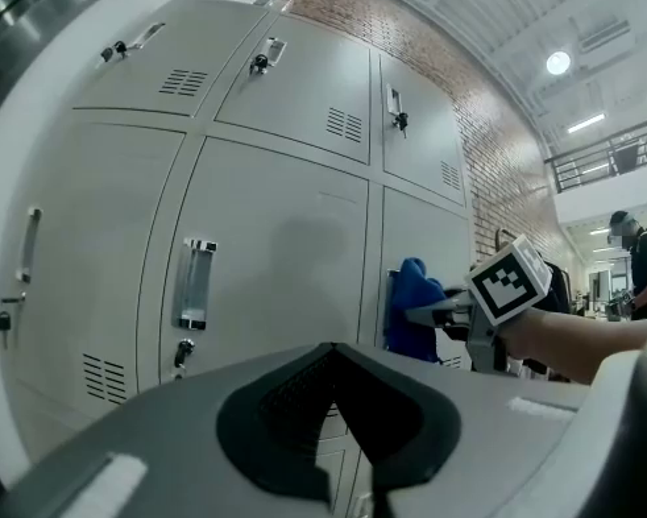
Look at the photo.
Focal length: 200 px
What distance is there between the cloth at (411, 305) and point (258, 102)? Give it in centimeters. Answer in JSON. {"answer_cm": 39.7}
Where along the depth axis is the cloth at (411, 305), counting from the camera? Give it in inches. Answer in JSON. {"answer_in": 10.5}
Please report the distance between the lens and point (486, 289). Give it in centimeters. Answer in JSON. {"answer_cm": 16.9}
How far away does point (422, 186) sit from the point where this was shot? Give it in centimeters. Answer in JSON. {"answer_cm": 36.5}
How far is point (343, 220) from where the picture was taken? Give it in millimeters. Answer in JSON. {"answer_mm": 290}
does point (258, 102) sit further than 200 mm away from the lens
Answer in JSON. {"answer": true}
